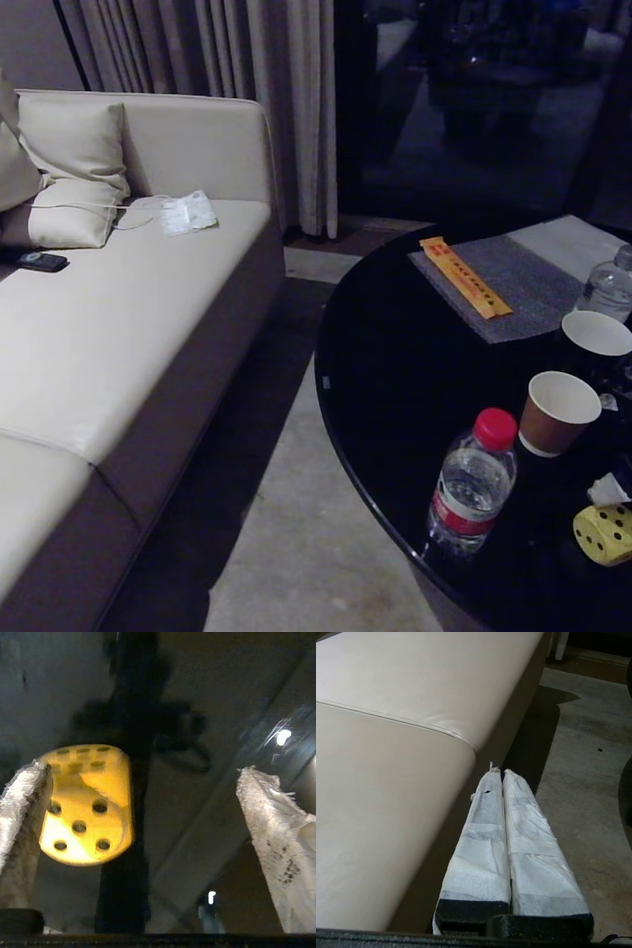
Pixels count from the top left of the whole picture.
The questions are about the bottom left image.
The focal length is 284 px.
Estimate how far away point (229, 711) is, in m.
0.167
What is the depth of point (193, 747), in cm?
17.6
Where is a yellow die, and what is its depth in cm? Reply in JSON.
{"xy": [87, 805], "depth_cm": 14.7}
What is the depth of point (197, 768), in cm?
18.2
